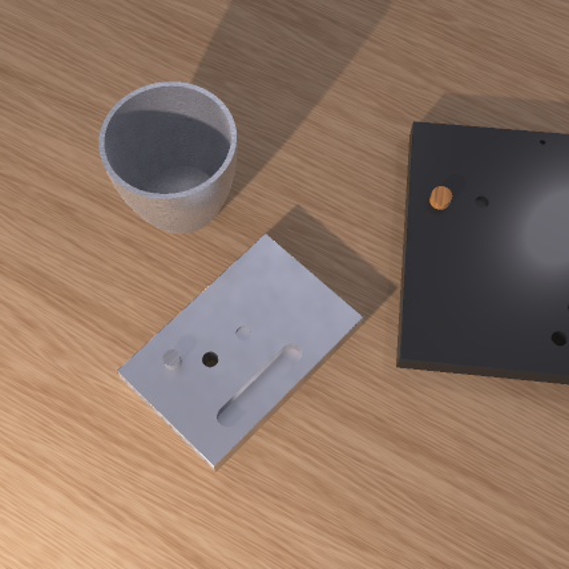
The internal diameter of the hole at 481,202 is 1.1 centimeters.
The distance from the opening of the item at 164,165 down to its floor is 7.9 centimeters.
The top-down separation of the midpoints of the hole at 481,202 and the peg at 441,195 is 3.3 centimeters.
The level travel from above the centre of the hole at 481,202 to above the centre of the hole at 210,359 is 24.8 centimeters.
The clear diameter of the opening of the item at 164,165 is 9.1 centimeters.
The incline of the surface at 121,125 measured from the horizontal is 86°.
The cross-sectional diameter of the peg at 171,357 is 1.3 centimeters.
